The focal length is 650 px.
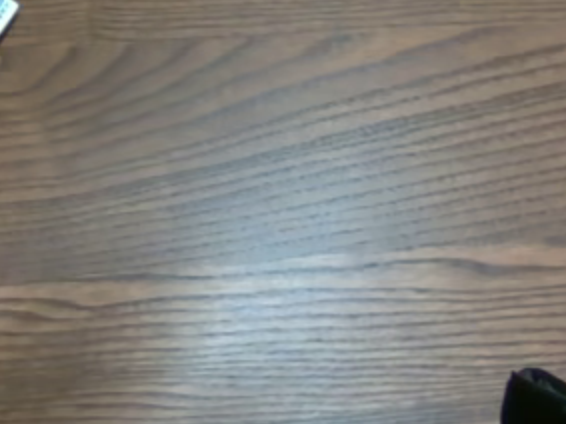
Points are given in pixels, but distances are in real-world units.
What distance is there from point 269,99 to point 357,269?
0.10 metres

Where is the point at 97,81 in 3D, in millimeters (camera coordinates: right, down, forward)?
(-96, -68, 323)

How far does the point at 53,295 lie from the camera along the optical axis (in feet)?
0.98

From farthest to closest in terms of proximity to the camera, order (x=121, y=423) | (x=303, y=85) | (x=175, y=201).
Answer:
1. (x=303, y=85)
2. (x=175, y=201)
3. (x=121, y=423)

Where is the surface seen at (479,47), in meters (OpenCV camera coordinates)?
(0.106, -0.091, 0.365)

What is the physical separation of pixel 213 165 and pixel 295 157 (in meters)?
0.04

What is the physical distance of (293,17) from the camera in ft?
1.15

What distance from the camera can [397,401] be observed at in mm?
318

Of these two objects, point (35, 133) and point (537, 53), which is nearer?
point (35, 133)

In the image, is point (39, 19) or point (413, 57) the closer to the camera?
point (39, 19)

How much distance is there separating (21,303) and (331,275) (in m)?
0.15

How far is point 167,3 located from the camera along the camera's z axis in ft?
1.11

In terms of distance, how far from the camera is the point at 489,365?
329 mm

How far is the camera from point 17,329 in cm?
29.2

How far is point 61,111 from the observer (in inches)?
12.46

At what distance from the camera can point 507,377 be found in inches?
12.97

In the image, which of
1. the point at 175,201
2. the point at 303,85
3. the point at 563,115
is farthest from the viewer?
the point at 563,115

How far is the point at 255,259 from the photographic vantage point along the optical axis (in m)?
0.32

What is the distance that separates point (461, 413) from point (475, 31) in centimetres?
20.0

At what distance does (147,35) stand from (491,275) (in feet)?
0.70

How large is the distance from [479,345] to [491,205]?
0.07m

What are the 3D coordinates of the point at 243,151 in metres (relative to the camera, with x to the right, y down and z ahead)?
(-0.021, -0.031, 0.329)

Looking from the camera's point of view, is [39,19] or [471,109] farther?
[471,109]
